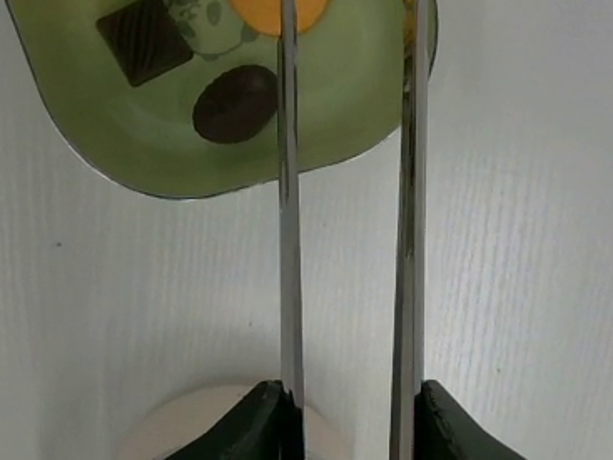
**does the gripper need to shift left to line up with the food at <141, 35>
[A] Yes
[B] No**
A

